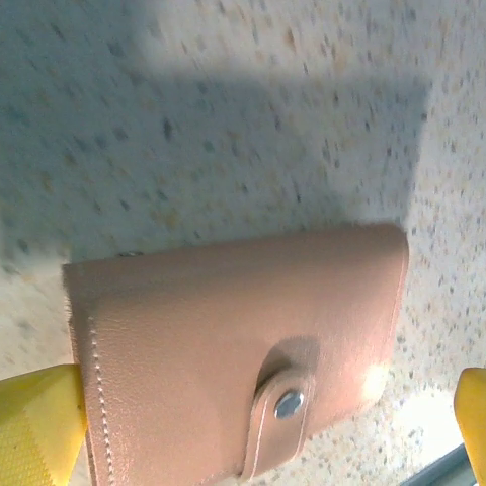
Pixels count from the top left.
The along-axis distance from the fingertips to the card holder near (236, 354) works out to 1.3 cm.
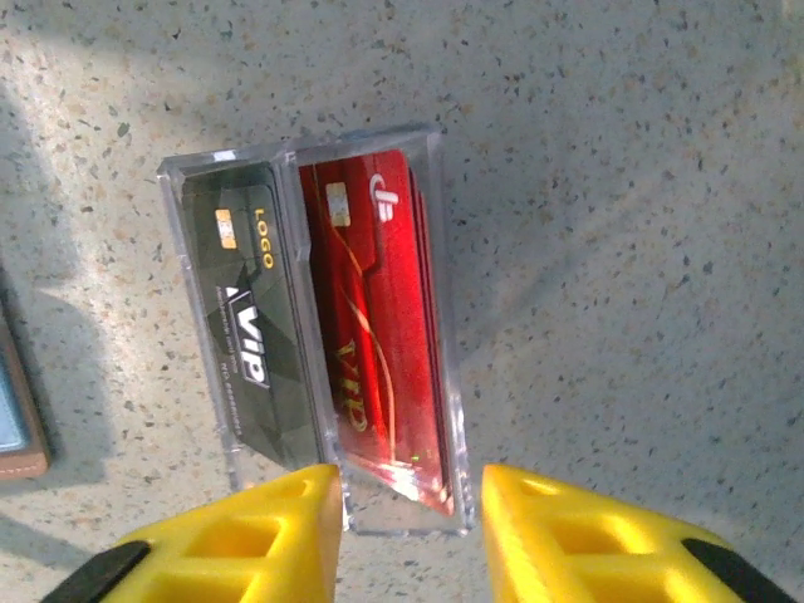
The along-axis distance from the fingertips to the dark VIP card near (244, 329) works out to 5.9 cm.
